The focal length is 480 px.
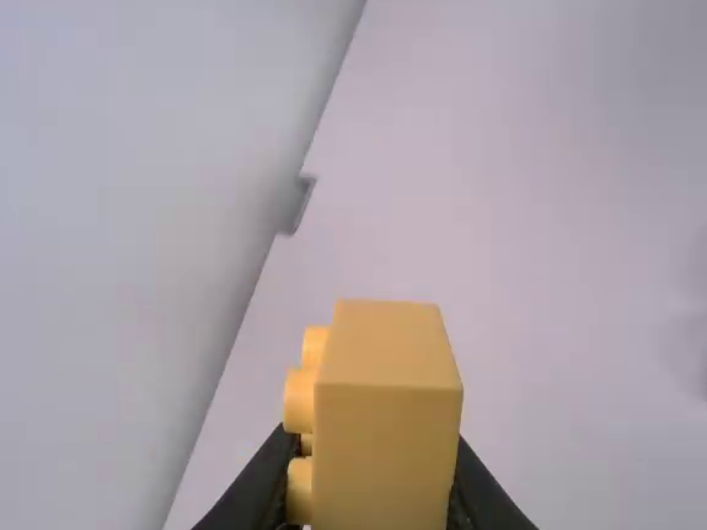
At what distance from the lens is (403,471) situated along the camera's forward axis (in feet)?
0.226

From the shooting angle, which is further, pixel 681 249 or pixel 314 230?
pixel 314 230

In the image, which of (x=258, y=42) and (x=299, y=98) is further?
(x=299, y=98)

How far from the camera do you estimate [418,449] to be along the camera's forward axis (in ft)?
0.219

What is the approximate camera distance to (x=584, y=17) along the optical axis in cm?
34.3

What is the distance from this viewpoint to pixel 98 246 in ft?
1.346

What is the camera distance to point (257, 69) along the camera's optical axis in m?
0.473

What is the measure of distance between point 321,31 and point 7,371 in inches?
17.04

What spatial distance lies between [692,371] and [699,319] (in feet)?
0.092

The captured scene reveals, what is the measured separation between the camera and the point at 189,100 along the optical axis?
0.436 meters

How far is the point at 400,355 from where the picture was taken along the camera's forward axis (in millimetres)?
74

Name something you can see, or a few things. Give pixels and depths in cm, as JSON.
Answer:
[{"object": "yellow block", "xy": [386, 424], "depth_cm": 6.6}]

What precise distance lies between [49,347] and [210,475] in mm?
185

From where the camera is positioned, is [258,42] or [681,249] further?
[258,42]

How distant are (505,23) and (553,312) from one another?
24.6 centimetres

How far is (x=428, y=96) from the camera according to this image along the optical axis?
16.59 inches

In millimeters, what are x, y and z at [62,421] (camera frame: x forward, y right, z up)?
(418, -254, -136)

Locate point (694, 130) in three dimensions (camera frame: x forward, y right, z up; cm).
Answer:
(27.3, 19.9, 7.8)
